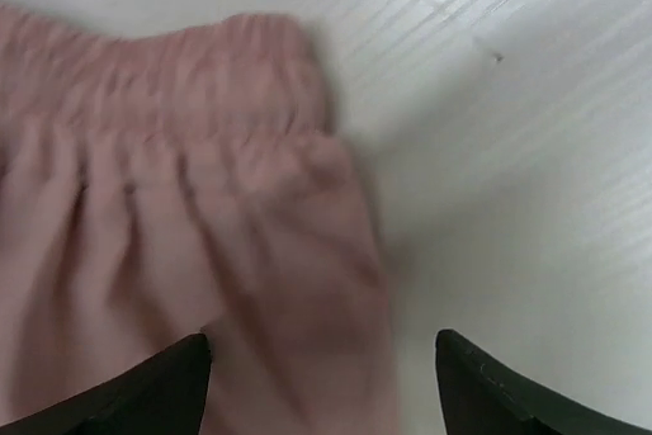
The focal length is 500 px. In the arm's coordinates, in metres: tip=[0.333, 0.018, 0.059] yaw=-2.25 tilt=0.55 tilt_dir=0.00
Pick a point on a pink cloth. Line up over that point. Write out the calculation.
Pink cloth: pixel (141, 192)
Where the gripper would land: (339, 320)
Offset right in the image: about -0.059 m
Offset up in the image: about 0.040 m
Image right, in the arm's axes = (cos(yaw), sin(yaw)) = (cos(-2.25), sin(-2.25)) = (-0.628, -0.778)
Image up, in the arm's axes = (-sin(yaw), cos(yaw)) = (0.778, -0.628)
Move = offset right * image right + offset up * image up = -0.059 * (-0.628, -0.778) + 0.040 * (0.778, -0.628) = (0.068, 0.021) m
Target = tip + move = (0.333, 0.018) + (0.068, 0.021) = (0.401, 0.039) m
Length of the move = sqrt(0.068^2 + 0.021^2) = 0.071 m
Already lined up (within 0.02 m)? 0.071 >= 0.02, so no
